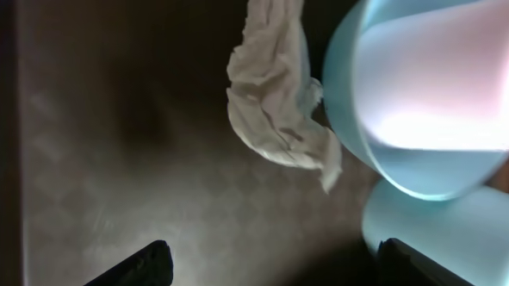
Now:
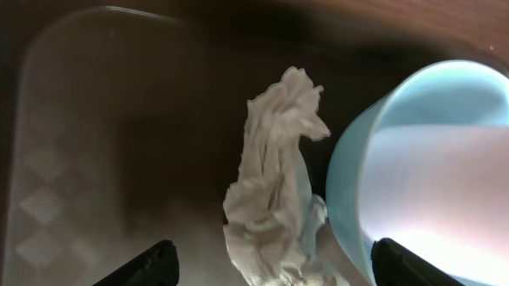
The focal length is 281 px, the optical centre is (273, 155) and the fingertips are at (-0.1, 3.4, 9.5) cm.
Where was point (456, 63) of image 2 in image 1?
out of view
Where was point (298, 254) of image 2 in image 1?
[296, 110]
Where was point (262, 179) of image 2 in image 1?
[267, 29]
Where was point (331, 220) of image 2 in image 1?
[326, 102]
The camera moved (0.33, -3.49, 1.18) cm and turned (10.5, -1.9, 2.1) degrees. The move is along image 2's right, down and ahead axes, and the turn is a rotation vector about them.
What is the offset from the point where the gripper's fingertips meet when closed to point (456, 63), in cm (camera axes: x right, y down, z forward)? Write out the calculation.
In image 1: out of view, so can't triangulate
Depth by eye ~ 11.9 cm
Right of the camera = (x - centre x) * depth / focal length = (456 - 273) * 11.9 / 281 = 7.7 cm
Down from the camera = (y - centre y) * depth / focal length = (63 - 155) * 11.9 / 281 = -3.9 cm
Offset = (right, down, depth) - fingertips = (7.7, -3.9, 11.9) - (-0.1, 3.4, 9.5) = (7.8, -7.3, 2.4) cm
If I closed now, would that point be between the fingertips? no
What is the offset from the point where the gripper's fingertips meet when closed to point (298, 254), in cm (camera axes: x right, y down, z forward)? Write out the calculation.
In image 1: (296, 110)
Lens distortion: small
With the camera's turn undone = (296, 110) rotated by (-10.5, 1.9, -2.1) degrees = (304, 161)
Parallax in y = 161 - 254 = -93 px
Pixels from centre = 161 - 155 = 6 px
Depth = (focal length * move down - pixels from centre * move ahead) / parallax = (281 * (-3.49) - 6 * 1.18) / (-93) = (-980.69 - 7.08) / (-93) = -987.77 / (-93) = 10.6 cm
Right of the camera = (x - centre x) * depth / focal length = (298 - 273) * 10.6 / 281 = 0.9 cm
Down from the camera = (y - centre y) * depth / focal length = (254 - 155) * 10.6 / 281 = 3.7 cm
Offset = (right, down, depth) - fingertips = (0.9, 3.7, 10.6) - (-0.1, 3.4, 9.5) = (1.0, 0.3, 1.1) cm
If I closed now, would that point be between the fingertips? maybe
